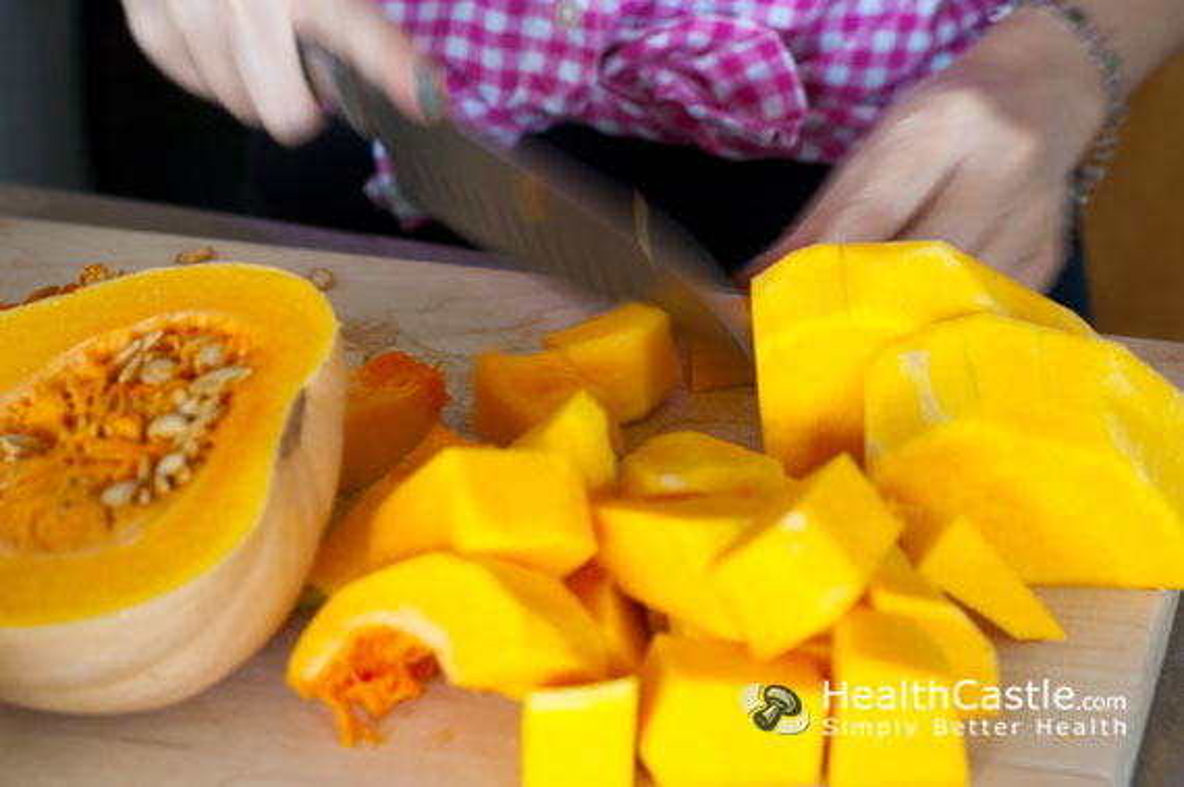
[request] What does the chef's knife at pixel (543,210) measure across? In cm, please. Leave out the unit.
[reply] 4.2
